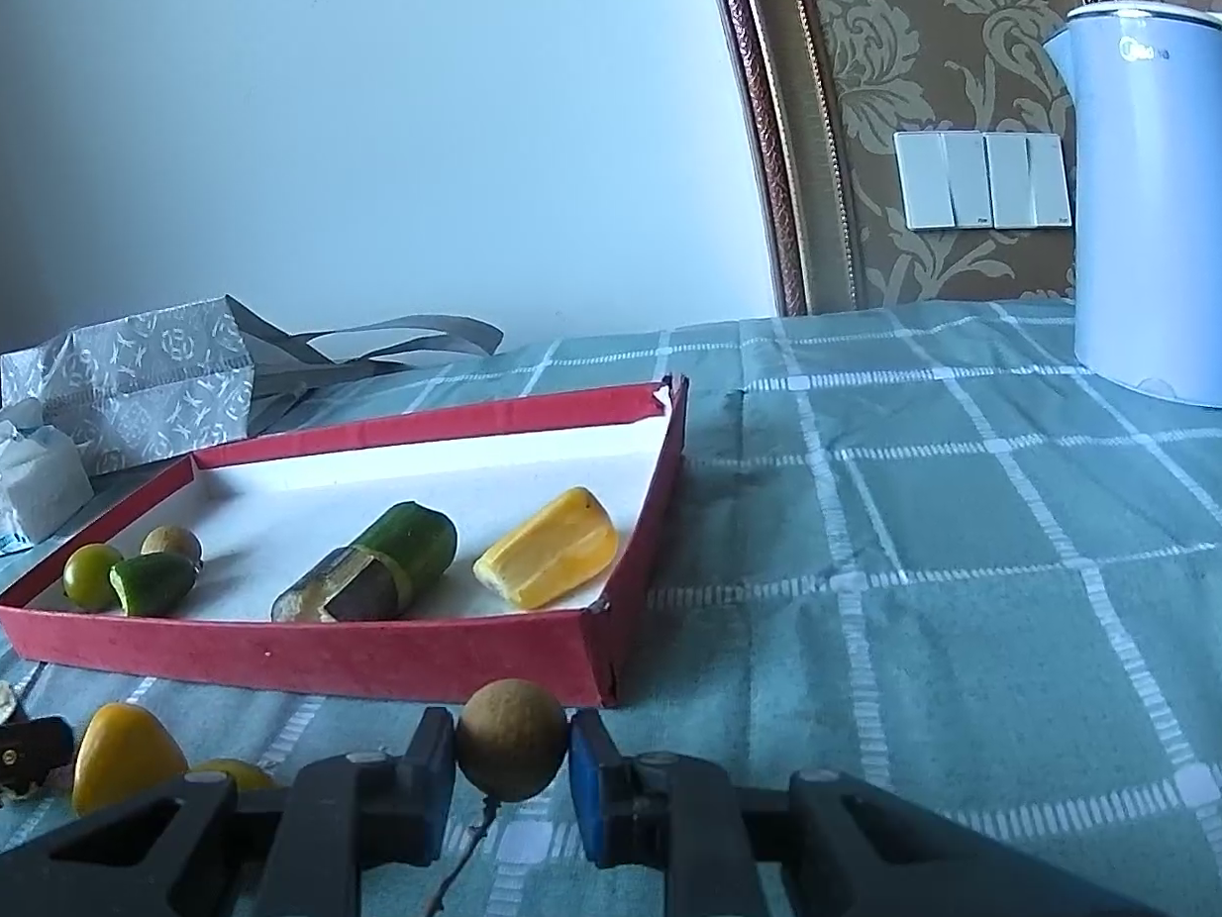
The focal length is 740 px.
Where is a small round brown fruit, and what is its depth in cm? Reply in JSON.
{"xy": [512, 743], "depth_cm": 12.3}
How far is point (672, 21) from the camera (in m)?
0.568
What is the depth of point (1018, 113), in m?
0.459
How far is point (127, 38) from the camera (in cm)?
67.6
